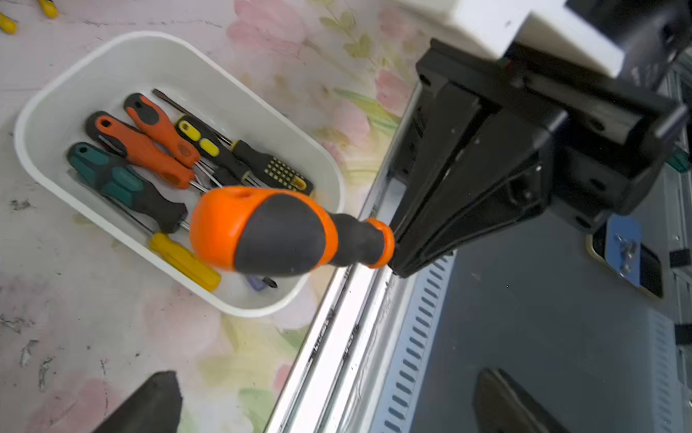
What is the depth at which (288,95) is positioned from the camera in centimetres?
41.4

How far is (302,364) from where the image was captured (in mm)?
333

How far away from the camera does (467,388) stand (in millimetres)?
391

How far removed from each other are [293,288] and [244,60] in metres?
0.27

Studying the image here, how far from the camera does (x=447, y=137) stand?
0.491ft

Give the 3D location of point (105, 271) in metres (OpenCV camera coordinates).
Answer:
(-0.207, 0.043, 0.289)

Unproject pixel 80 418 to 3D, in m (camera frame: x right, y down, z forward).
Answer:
(-0.199, 0.141, 0.257)

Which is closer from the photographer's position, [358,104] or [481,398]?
[481,398]

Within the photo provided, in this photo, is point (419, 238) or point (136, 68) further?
point (136, 68)

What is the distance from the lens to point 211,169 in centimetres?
34.1

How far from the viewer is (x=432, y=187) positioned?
0.504 feet

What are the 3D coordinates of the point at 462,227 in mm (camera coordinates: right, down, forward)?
(55, 4, 170)

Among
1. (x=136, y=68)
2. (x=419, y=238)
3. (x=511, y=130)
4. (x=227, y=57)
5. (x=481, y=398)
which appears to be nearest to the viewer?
(x=481, y=398)

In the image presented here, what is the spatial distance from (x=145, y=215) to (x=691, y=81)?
1.18 m

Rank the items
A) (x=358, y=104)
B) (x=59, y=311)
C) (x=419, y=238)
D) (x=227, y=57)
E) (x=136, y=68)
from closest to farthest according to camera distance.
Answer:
(x=419, y=238), (x=59, y=311), (x=136, y=68), (x=227, y=57), (x=358, y=104)

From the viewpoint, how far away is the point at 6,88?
0.962 feet

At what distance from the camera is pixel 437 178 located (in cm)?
15.2

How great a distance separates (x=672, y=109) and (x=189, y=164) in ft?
1.05

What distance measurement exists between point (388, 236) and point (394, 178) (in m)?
0.30

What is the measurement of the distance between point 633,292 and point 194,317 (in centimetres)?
59.8

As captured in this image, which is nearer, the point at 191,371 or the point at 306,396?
the point at 191,371

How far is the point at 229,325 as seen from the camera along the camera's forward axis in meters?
0.32

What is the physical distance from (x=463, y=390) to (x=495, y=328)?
0.08 m
